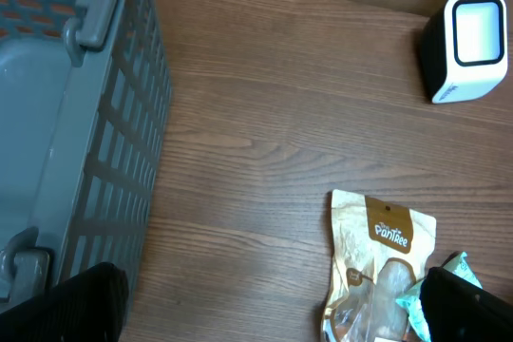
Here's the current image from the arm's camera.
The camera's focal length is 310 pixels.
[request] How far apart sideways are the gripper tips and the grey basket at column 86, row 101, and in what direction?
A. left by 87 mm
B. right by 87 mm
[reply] A.
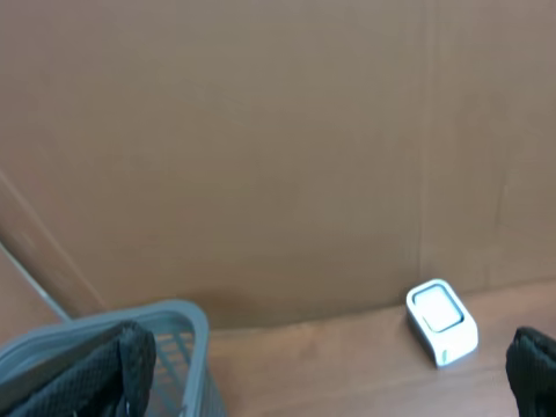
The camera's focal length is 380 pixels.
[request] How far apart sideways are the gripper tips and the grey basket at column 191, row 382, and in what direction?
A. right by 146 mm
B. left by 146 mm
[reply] B.
